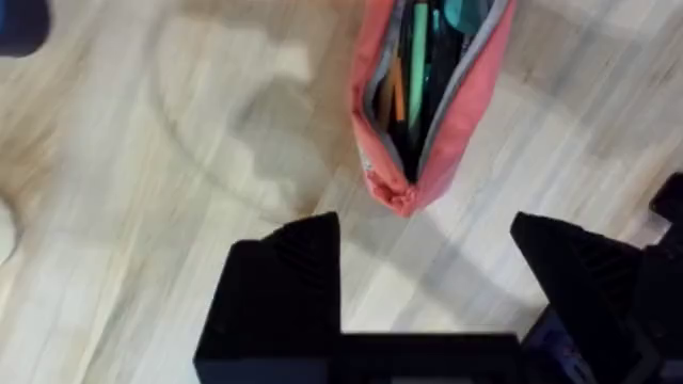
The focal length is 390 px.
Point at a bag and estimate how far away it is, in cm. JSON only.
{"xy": [449, 108], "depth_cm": 28.0}
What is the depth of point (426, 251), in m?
0.406
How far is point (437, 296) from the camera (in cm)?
42.3
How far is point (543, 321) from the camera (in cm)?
43.8
